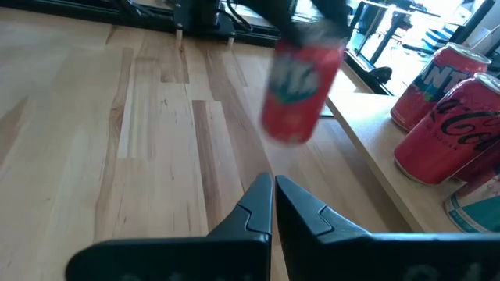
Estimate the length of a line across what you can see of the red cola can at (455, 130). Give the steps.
Real span ~ 6.4 cm
Edges: (434, 106), (476, 155)
Span in pixels = sqrt((476 - 434)**2 + (155 - 106)**2) = 65 px
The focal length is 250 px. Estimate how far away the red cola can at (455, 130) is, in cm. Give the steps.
Depth = focal length * real span / span in pixels = 250 * 6.4 / 65 = 24.6 cm
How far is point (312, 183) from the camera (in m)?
0.32
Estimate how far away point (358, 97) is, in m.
0.43
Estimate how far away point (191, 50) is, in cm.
48.9
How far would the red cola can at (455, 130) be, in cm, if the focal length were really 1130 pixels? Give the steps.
Depth = focal length * real span / span in pixels = 1130 * 6.4 / 65 = 111.3 cm
